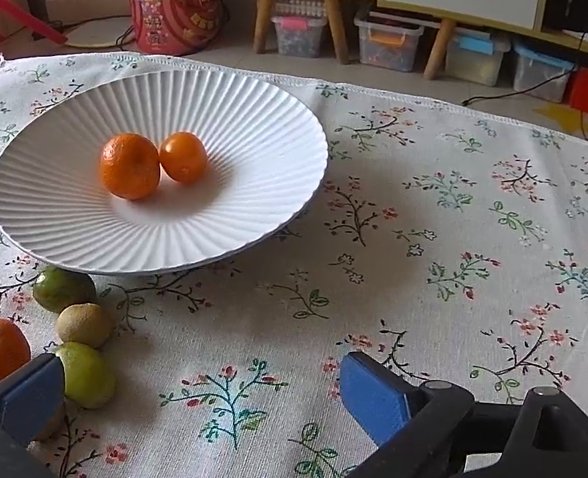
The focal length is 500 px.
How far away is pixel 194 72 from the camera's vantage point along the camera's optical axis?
35.7 cm

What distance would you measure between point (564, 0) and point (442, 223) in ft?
3.191

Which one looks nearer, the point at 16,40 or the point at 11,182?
the point at 11,182

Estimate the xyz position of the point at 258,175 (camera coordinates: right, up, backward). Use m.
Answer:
(-0.021, 0.039, -0.300)

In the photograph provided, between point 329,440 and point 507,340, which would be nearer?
point 329,440

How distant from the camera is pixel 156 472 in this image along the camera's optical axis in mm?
186

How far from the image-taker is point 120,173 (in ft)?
0.920

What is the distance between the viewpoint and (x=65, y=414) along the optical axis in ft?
0.659

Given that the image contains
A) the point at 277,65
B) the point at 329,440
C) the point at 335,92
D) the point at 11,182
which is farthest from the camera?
the point at 277,65

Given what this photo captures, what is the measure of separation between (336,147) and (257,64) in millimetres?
914

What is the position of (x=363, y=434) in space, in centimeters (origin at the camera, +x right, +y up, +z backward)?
(3.3, -8.6, -20.8)

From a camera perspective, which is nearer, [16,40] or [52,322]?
[52,322]

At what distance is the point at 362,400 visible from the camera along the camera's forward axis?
122 millimetres

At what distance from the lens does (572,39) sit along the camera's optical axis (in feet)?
3.122

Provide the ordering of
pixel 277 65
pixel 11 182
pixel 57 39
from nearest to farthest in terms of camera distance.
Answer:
1. pixel 11 182
2. pixel 277 65
3. pixel 57 39

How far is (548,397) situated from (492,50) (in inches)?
46.49

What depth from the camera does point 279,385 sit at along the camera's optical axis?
21.8cm

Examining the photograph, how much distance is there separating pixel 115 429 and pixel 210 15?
1.228 meters

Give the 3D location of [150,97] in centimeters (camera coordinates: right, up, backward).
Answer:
(-10.4, 10.6, -34.8)

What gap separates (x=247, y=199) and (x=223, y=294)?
0.193 feet

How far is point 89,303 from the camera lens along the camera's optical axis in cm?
23.8

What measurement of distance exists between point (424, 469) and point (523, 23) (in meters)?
1.154

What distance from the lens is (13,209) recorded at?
0.819 feet
